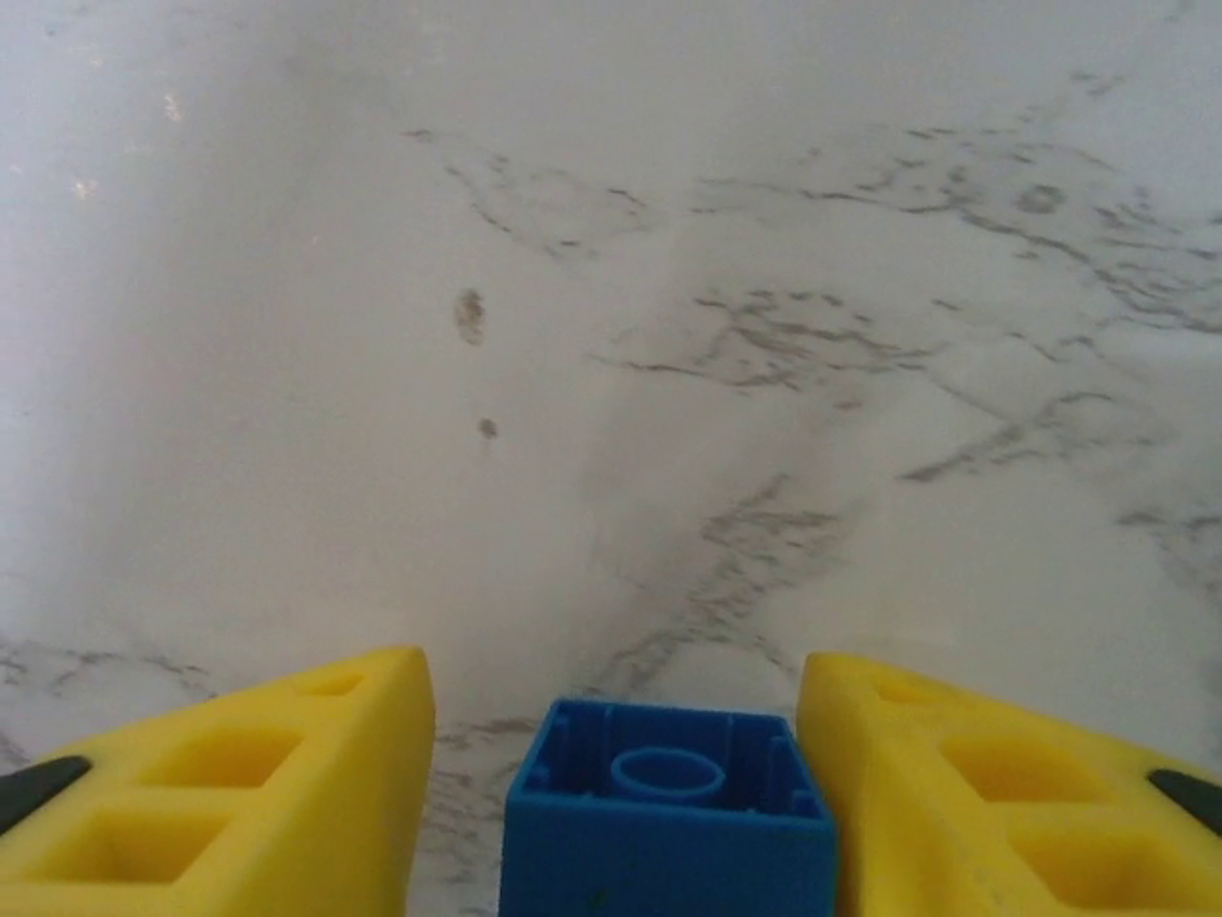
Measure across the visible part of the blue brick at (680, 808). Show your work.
Actual span ≈ 3.1 cm
Edge pixels: (506, 808), (825, 808)
Apparent span = 825 − 506 = 319 px
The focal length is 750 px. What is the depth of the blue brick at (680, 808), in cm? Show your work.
Depth = focal length × actual span ÷ apparent span = 750 × 3.1 ÷ 319 = 7.3 cm
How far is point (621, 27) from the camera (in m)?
0.104
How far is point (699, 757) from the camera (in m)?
0.083
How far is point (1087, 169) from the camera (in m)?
0.099
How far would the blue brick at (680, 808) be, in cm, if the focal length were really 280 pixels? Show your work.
Depth = focal length × actual span ÷ apparent span = 280 × 3.1 ÷ 319 = 2.7 cm
